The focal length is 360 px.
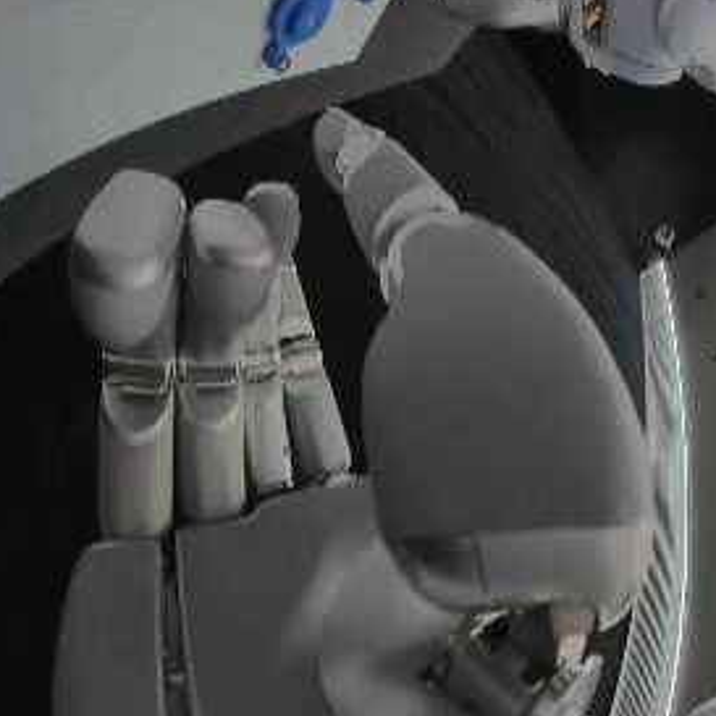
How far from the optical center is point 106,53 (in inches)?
5.27

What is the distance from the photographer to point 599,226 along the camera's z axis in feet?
6.176

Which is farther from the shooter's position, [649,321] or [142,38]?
[649,321]

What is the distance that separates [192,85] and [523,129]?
1.948 meters

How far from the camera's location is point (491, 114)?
1472 millimetres

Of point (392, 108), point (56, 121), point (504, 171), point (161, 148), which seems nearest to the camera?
point (56, 121)

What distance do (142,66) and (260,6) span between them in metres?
0.094

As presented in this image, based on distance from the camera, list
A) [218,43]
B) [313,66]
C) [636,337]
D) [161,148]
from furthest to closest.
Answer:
[636,337]
[313,66]
[161,148]
[218,43]

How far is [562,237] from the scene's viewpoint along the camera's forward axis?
1.517m

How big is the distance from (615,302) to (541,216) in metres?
0.723

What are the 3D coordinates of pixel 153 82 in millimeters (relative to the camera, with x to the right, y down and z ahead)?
(-140, -143, 180)

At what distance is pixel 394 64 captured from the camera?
47.2 cm

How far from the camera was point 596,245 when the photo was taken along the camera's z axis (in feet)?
5.795

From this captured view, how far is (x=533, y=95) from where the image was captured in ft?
6.399

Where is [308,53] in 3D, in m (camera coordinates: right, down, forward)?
(-0.050, -0.237, 0.287)

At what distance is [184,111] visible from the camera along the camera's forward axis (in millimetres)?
236

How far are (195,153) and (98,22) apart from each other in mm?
187

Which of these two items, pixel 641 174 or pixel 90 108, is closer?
pixel 90 108

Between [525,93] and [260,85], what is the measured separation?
2.305 m

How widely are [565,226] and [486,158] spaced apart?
60.6 cm

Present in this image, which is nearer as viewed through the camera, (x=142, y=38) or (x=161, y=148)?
(x=142, y=38)

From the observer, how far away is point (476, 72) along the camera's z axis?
152.2 cm

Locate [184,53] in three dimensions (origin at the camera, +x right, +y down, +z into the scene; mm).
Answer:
(-119, -159, 180)
